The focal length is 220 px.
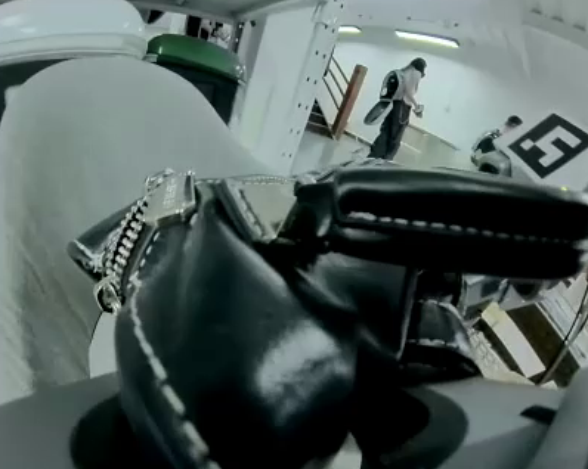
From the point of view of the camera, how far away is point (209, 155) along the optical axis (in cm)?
30.8

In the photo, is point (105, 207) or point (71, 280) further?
point (105, 207)

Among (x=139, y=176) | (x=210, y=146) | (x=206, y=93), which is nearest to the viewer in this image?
(x=139, y=176)

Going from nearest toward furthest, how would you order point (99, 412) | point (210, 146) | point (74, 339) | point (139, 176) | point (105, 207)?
1. point (99, 412)
2. point (74, 339)
3. point (105, 207)
4. point (139, 176)
5. point (210, 146)

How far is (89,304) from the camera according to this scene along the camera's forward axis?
0.555ft

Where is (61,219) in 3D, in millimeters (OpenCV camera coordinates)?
(-209, -18, 140)

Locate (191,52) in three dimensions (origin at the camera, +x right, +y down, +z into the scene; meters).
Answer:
(-0.241, -0.466, 0.439)

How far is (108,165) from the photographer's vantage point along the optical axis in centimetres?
18.8

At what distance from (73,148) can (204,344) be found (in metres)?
0.23

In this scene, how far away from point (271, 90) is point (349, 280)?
55.0 cm

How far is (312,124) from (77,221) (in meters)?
4.37

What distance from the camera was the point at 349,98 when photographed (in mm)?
3629

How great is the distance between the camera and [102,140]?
17.8 centimetres

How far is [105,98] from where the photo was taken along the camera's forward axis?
0.17m

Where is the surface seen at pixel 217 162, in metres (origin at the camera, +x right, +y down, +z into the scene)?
(-0.115, -0.112, 0.322)

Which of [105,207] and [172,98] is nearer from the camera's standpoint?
[105,207]

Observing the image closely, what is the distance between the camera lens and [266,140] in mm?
558

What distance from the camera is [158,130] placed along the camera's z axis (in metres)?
0.24

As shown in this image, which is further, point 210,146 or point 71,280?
point 210,146

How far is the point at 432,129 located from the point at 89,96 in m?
4.70

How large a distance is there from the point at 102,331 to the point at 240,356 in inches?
8.86

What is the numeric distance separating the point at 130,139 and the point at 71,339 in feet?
0.73

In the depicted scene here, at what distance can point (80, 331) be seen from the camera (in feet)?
0.48
